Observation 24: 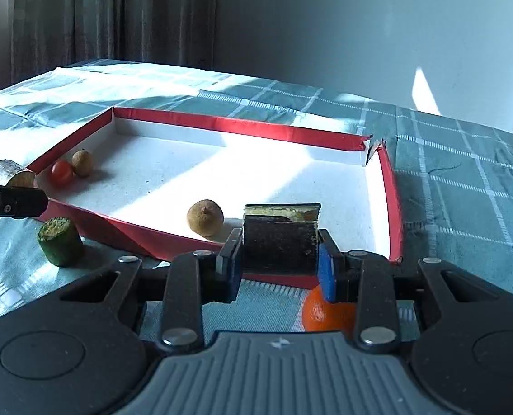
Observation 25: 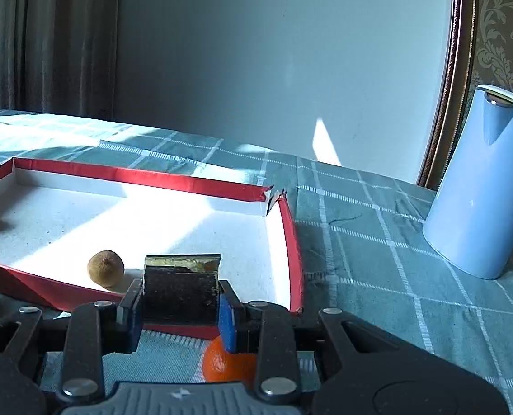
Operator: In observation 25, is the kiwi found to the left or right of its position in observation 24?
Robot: Left.
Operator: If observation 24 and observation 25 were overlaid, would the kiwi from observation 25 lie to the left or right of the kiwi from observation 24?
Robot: Left.
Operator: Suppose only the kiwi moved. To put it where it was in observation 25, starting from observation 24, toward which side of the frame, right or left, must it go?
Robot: Left.
